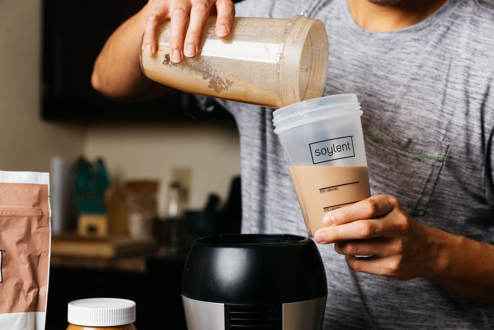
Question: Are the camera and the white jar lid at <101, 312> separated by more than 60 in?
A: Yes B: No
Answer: B: No

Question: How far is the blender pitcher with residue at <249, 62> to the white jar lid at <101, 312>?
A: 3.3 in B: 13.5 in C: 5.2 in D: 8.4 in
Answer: B: 13.5 in

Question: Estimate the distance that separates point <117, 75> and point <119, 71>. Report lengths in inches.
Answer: 0.5 in

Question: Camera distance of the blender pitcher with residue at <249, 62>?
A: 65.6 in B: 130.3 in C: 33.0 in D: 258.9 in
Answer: C: 33.0 in

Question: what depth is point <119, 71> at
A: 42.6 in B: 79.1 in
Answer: A: 42.6 in

